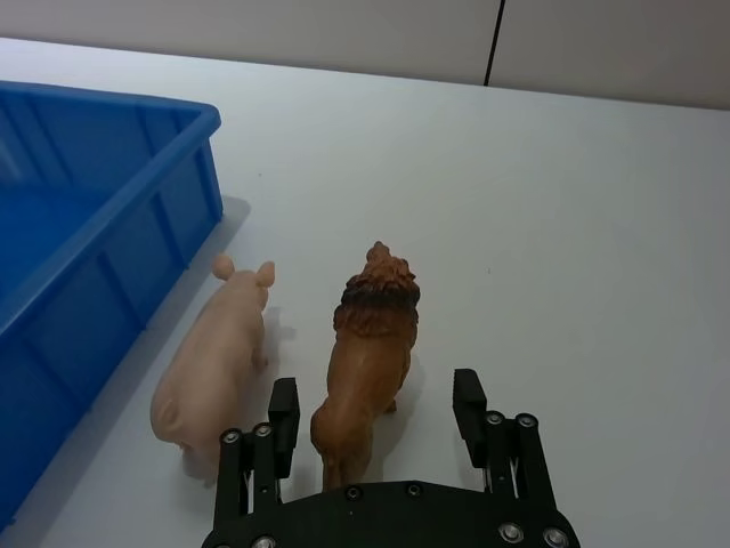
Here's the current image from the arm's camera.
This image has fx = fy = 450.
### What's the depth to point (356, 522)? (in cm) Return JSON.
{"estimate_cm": 10.4}

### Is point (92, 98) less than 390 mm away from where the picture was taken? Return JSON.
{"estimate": true}

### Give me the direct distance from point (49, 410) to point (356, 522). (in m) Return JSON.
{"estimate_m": 0.148}

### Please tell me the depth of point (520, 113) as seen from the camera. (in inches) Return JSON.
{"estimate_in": 17.1}

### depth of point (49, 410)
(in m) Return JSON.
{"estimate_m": 0.181}

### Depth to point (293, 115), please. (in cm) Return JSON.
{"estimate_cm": 42.3}

